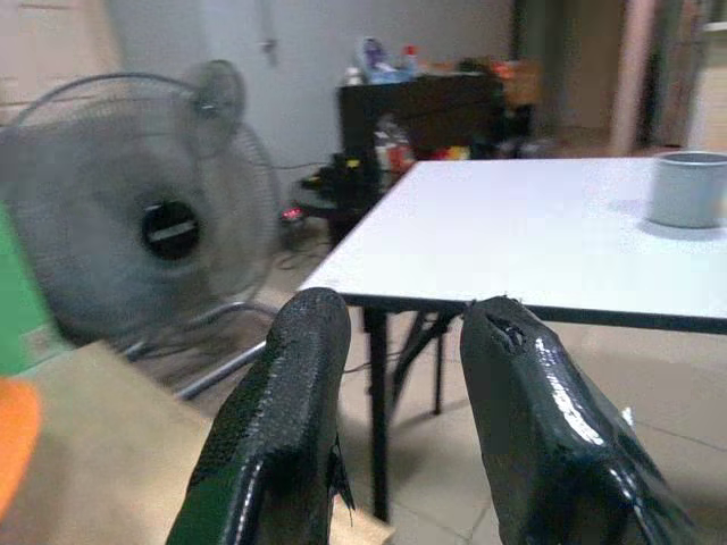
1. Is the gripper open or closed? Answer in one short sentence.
The gripper is open.
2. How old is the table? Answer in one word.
Unknown
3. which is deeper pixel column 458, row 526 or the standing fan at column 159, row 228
That's pixel column 458, row 526.
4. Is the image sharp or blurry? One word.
Blurry
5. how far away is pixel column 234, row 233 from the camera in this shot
784 millimeters or so.
